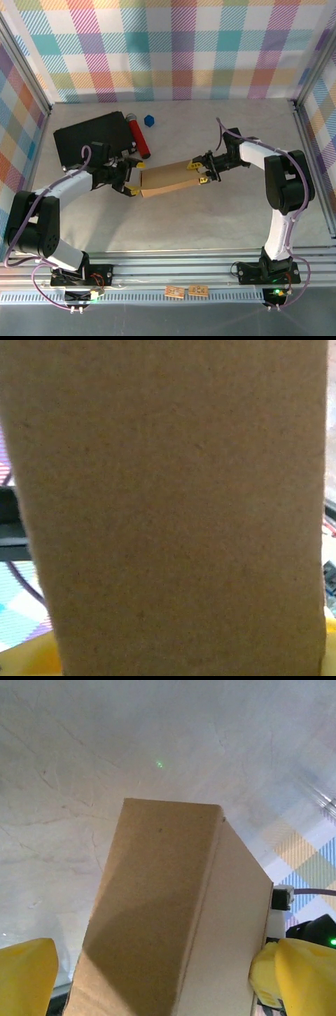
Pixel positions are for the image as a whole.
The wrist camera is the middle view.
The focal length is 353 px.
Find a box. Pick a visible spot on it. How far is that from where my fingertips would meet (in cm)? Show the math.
Where the fingertips would meet: at (212, 626), depth ≈ 9.3 cm
Box: at (175, 474), depth ≈ 5.4 cm
Forward = object depth - fingertip depth = 5.4 - 9.3 = -3.9 cm
Right of the fingertips ≈ -0.6 cm
Down from the fingertips ≈ -3.8 cm
Straight-line distance = sqrt(forward^2 + right^2 + down^2) = sqrt((-3.9)^2 + (-0.6)^2 + (-3.8)^2) = 5.5 cm
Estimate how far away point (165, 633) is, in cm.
6.0
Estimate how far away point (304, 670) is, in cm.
6.6
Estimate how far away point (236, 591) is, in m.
0.060
